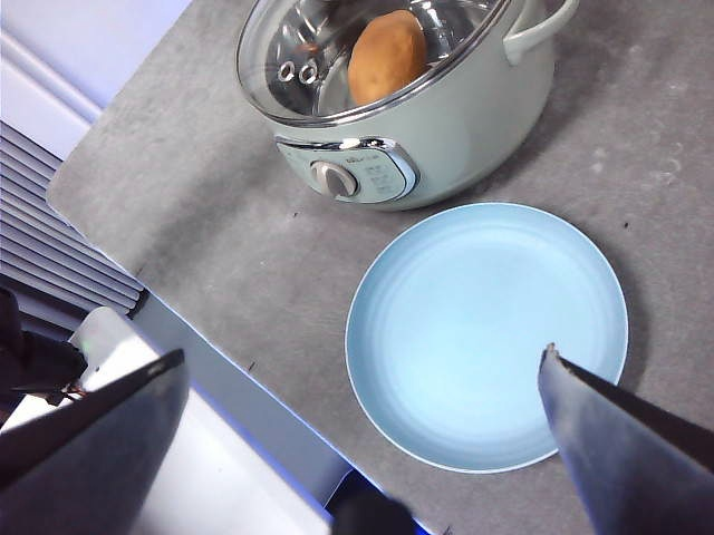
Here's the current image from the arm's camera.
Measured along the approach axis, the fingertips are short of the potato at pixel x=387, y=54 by 32.3 centimetres.
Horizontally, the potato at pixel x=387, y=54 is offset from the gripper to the right.
